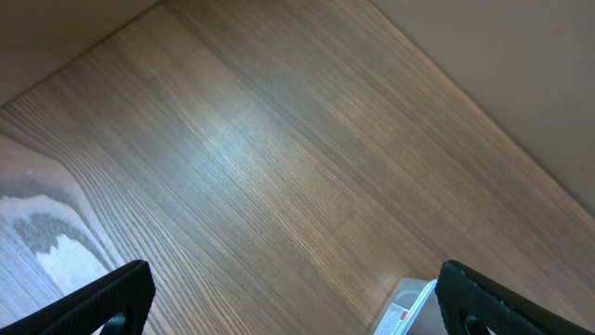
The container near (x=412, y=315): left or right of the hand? To reach the container, the hand has to go right.
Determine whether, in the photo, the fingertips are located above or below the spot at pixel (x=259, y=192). The fingertips appear below the spot at pixel (x=259, y=192) in the photo.
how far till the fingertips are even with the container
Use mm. Depth-wise, along the approach, the container lies in front of the fingers by 161 millimetres.
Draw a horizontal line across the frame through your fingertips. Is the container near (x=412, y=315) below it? Yes.
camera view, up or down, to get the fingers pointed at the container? Seen from the hand camera, aiming at the container calls for a shift down.
